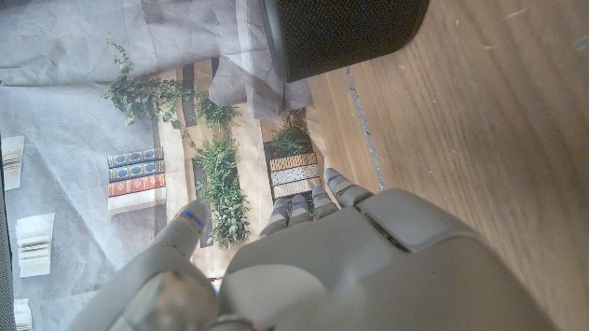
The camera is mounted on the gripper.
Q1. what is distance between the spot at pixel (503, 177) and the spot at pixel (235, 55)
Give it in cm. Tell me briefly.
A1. I'd say 62.2 cm.

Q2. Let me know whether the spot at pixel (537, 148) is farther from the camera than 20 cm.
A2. no

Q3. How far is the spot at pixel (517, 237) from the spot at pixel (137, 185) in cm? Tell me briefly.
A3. Looks like 64.1 cm.

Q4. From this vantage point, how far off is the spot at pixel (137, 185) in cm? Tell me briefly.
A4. 50.4 cm.

